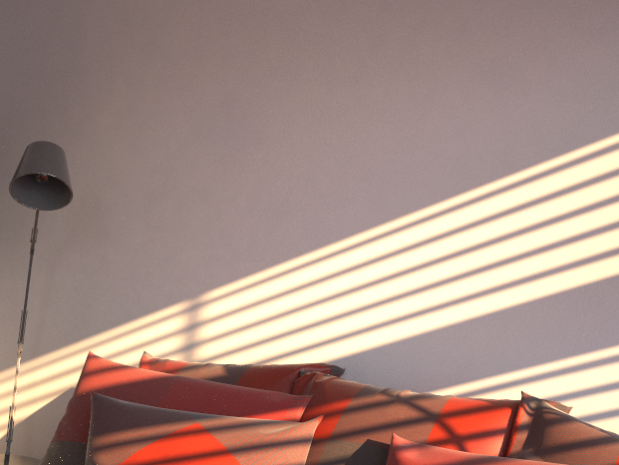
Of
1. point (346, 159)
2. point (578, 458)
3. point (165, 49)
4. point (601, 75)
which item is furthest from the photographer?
point (165, 49)

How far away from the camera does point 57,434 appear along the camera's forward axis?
2422 millimetres

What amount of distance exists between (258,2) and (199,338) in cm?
118

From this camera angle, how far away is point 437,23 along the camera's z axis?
8.92 ft

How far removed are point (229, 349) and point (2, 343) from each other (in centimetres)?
128

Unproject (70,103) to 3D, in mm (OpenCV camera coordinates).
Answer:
(-990, -532, 3666)

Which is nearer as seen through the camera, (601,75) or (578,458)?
(578,458)

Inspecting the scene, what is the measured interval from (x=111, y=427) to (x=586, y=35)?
5.30ft

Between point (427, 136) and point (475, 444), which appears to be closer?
point (475, 444)

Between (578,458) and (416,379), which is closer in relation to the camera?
(578,458)

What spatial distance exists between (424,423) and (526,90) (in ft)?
3.21

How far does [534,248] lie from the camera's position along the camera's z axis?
243 cm

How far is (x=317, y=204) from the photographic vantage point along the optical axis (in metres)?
2.87

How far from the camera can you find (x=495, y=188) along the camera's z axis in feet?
8.29

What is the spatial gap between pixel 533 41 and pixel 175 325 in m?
1.52

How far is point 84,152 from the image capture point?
357cm

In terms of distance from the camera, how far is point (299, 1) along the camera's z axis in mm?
3040

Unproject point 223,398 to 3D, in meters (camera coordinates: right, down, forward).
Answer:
(-0.23, 0.45, 2.37)

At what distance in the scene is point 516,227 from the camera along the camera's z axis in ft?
8.11

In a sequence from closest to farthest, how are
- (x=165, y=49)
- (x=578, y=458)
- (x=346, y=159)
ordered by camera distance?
(x=578, y=458) < (x=346, y=159) < (x=165, y=49)

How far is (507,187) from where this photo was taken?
2506 millimetres

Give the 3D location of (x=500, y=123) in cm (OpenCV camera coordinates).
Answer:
(53, -30, 255)

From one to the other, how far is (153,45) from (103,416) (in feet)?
5.56
